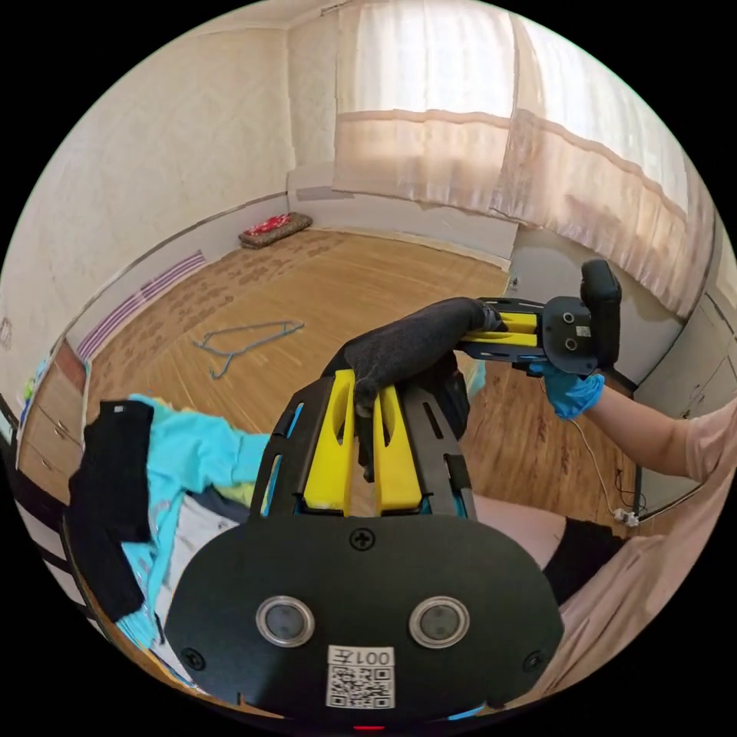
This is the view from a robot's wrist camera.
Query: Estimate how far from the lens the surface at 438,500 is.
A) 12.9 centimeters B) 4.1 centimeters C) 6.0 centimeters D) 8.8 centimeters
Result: C) 6.0 centimeters
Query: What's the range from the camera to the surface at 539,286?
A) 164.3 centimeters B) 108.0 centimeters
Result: B) 108.0 centimeters
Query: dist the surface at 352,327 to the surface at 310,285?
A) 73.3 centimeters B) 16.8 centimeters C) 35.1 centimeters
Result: C) 35.1 centimeters
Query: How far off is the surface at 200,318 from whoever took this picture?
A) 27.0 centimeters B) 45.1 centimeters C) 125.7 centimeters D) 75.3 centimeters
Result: D) 75.3 centimeters
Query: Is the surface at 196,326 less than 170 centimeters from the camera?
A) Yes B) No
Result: A) Yes
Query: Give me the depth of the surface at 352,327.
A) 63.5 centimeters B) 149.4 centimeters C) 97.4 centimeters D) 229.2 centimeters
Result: A) 63.5 centimeters
